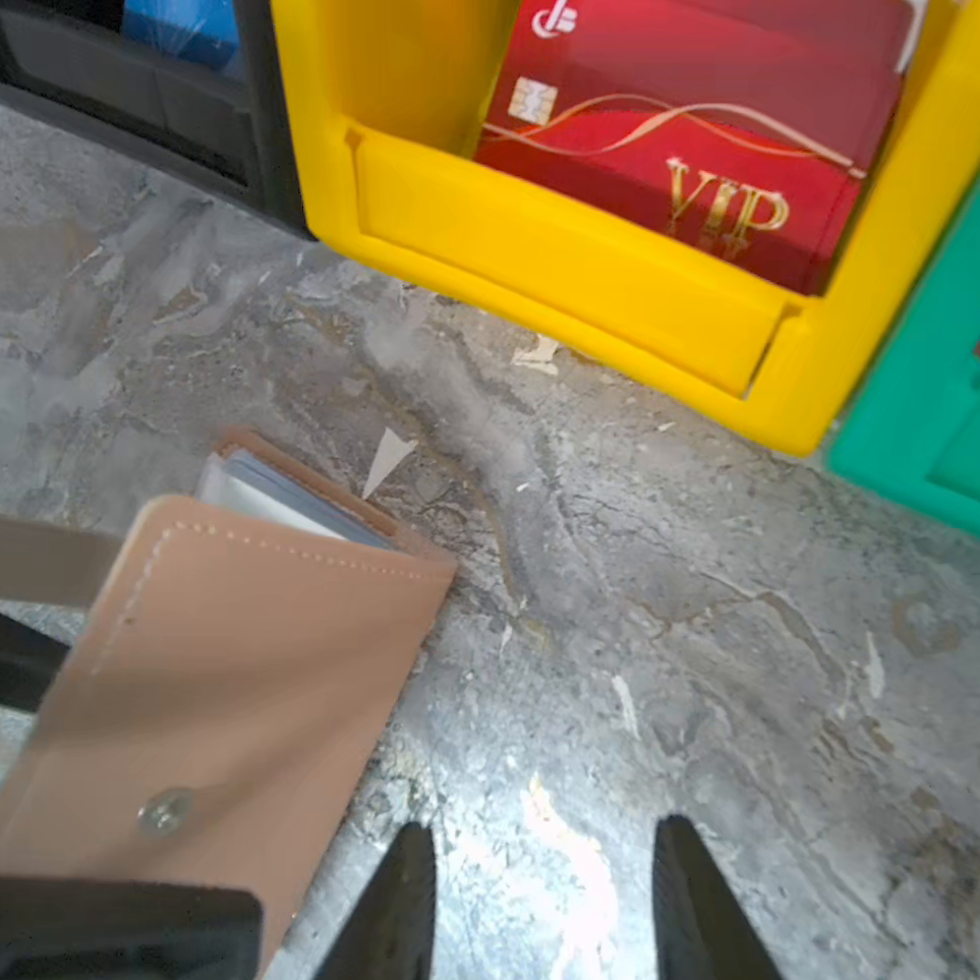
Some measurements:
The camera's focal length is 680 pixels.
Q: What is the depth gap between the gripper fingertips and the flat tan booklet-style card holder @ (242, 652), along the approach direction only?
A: 30 mm.
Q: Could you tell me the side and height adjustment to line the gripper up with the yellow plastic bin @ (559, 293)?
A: Right 1 mm / up 56 mm.
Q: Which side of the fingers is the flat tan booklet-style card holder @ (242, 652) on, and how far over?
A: Left 54 mm.
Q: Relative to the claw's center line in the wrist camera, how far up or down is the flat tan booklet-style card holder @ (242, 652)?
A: Up 8 mm.
